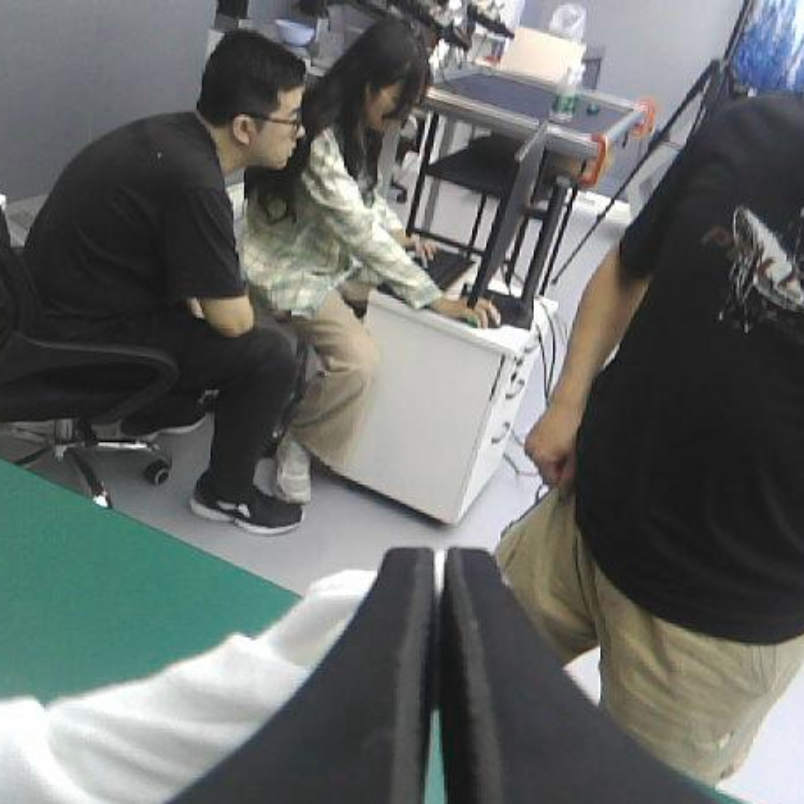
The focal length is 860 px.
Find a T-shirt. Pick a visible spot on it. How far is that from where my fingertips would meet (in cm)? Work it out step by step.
Where the fingertips would meet: pixel (438, 607), depth ~ 12.2 cm
T-shirt: pixel (803, 358), depth ~ 81.7 cm
Ahead = object depth - fingertip depth = 81.7 - 12.2 = 69.5 cm
Right of the fingertips ~ 34.9 cm
Down from the fingertips ~ -5.2 cm
Distance = sqrt(ahead**2 + right**2 + down**2) = sqrt(69.5**2 + 34.9**2 + (-5.2)**2) = 77.9 cm
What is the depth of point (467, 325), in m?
2.182
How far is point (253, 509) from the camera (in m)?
2.263
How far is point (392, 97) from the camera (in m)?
2.119
